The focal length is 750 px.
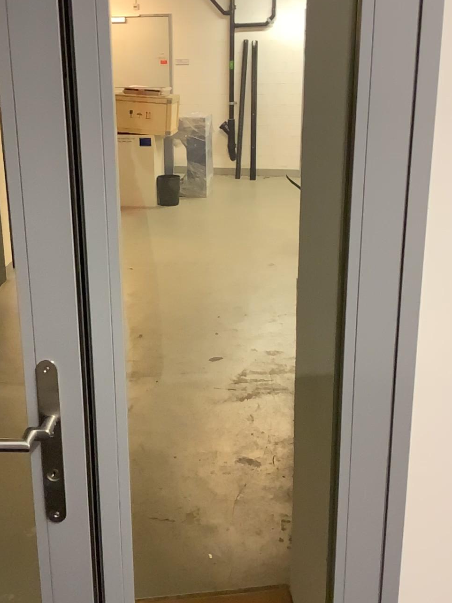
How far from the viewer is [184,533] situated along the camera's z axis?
306 cm

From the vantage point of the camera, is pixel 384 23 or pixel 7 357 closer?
pixel 384 23

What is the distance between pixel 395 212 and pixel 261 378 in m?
3.03

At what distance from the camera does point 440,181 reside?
1290mm

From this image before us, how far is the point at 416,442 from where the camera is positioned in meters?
1.45

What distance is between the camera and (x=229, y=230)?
11.4 feet

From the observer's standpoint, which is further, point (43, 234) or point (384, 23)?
point (384, 23)

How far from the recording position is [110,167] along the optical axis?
48.3 inches

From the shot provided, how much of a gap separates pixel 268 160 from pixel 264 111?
0.23 meters

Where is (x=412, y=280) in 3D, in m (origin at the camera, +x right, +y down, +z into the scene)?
(0.33, -0.04, 1.33)

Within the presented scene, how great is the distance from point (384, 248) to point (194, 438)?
268 centimetres

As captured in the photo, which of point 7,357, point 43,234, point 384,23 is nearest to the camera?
point 43,234

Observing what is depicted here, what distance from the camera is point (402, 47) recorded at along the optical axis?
120 cm

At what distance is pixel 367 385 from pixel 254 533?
1870 millimetres

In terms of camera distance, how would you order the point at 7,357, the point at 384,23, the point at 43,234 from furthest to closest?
the point at 7,357
the point at 384,23
the point at 43,234

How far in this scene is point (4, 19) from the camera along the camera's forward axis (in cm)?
99

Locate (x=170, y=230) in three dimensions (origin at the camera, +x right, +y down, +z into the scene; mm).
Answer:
(-260, -327, 3451)

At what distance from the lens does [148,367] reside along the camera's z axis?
15.0 ft

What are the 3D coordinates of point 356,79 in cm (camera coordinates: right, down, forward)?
(21, -35, 118)

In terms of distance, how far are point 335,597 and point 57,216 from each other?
987 millimetres

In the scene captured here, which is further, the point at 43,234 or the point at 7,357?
the point at 7,357

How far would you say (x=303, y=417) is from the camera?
2.14m

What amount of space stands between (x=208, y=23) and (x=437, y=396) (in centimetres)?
231
